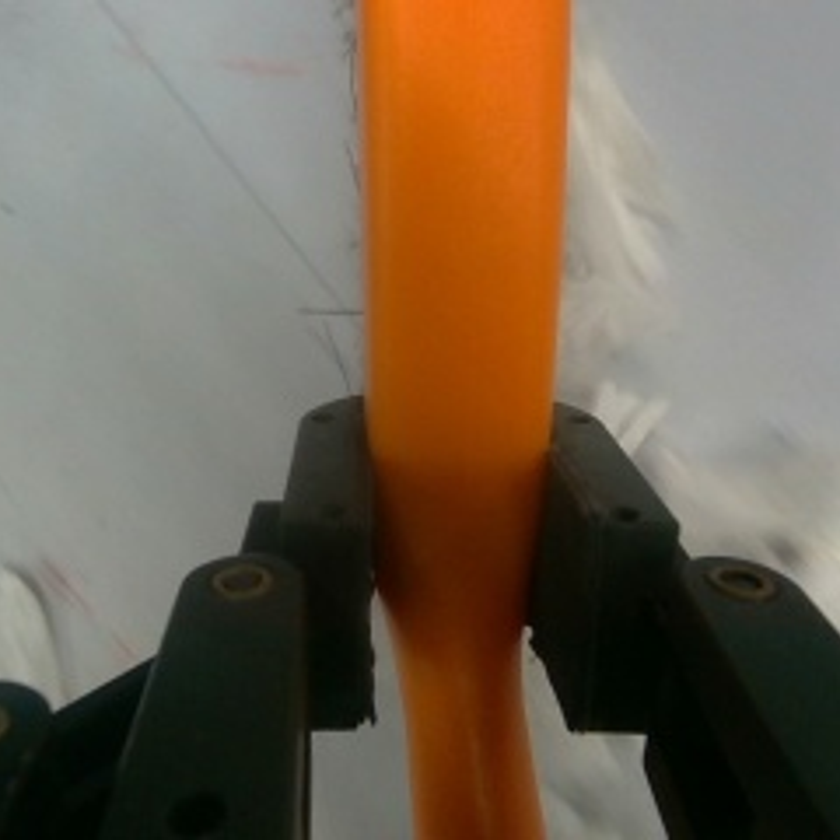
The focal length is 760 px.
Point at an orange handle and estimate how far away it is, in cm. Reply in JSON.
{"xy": [463, 57], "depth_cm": 7.6}
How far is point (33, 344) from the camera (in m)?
0.182
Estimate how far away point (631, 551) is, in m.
0.074
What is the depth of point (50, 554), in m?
0.179
